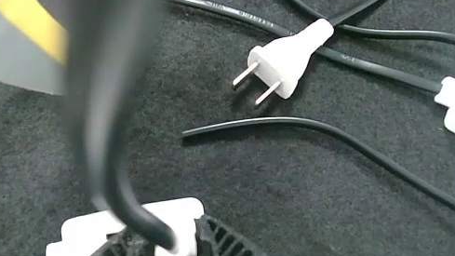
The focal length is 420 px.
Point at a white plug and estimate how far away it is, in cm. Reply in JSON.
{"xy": [176, 219], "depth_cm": 13.0}
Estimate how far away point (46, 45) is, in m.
0.119
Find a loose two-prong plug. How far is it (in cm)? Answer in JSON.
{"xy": [287, 60], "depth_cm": 17.2}
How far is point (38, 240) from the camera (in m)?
0.162
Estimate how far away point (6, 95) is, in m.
0.180
